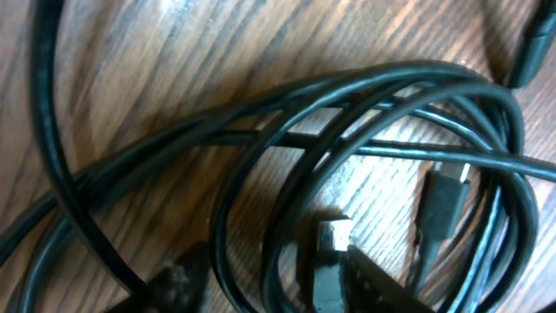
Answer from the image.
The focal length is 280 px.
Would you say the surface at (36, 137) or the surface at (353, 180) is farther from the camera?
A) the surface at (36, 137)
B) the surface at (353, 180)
B)
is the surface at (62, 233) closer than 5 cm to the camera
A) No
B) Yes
A)
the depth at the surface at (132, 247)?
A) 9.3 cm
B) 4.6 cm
A)
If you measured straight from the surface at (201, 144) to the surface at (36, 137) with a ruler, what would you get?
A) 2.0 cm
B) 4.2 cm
B)
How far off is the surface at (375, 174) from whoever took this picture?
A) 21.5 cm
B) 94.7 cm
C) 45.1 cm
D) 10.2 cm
D)
